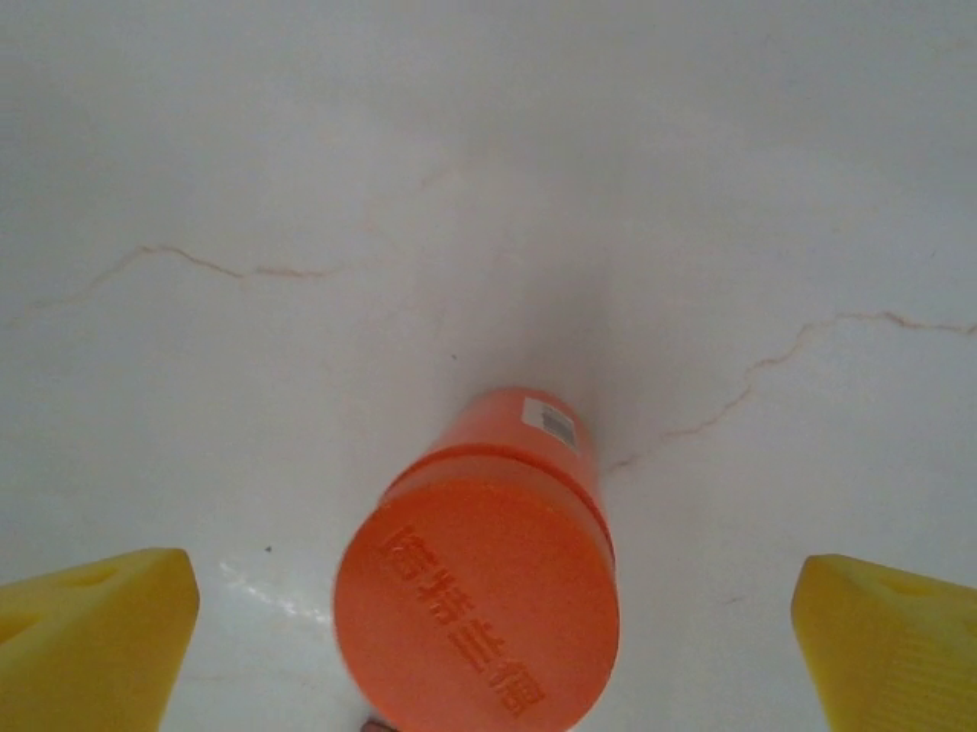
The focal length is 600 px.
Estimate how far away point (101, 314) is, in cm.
22.3
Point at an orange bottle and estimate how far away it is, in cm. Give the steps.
Location: (477, 598)
Edge pixels: (342, 560), (612, 560)
Span in pixels = 612 − 342 = 270 px
True span ≈ 4.7 cm
Depth = focal length × true span / span in pixels = 600 × 4.7 / 270 = 10.4 cm
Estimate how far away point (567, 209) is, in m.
0.20
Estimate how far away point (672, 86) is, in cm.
19.1
